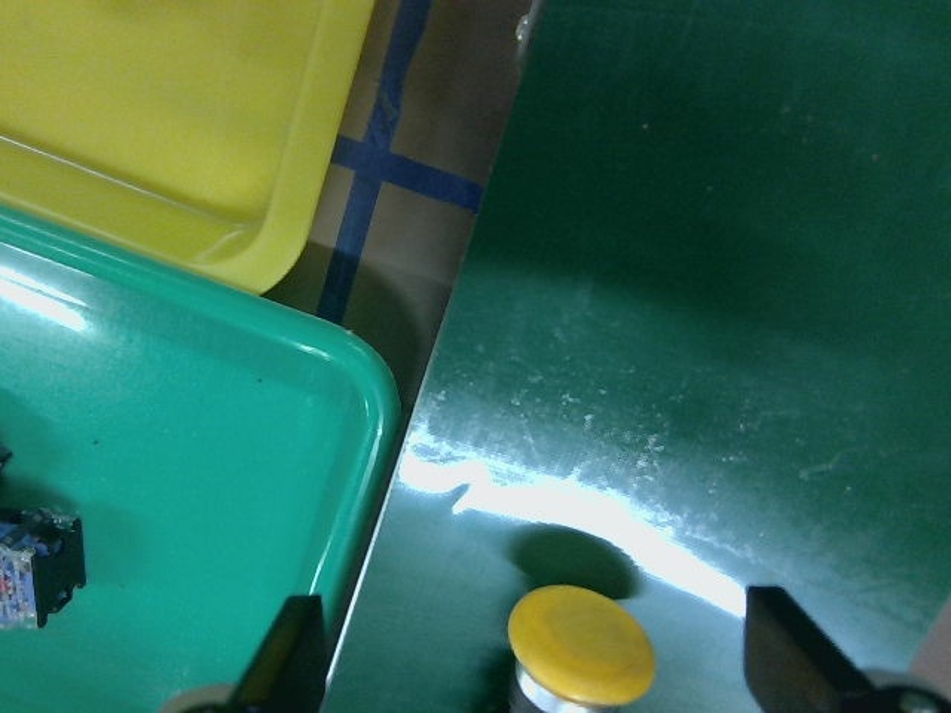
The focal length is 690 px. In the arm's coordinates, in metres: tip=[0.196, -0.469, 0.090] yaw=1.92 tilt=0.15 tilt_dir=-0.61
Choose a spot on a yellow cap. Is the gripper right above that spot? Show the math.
Yellow cap: pixel (583, 643)
Where the gripper would land: (535, 545)
Error right in the image: about 0.013 m
Error up in the image: about -0.019 m
Image right, in the arm's axes = (cos(yaw), sin(yaw)) = (cos(1.92), sin(1.92)) = (-0.342, 0.940)
Image up, in the arm's axes = (-sin(yaw), cos(yaw)) = (-0.940, -0.342)
Move = error right * image right + error up * image up = 0.013 * (-0.342, 0.940) + (-0.019) * (-0.940, -0.342) = (0.013, 0.019) m
Goal = tip + move = (0.196, -0.469) + (0.013, 0.019) = (0.209, -0.450) m
Length of the move = sqrt(0.013^2 + 0.019^2) = 0.023 m
Lined up (within 0.02 m)? 0.023 >= 0.02, so no
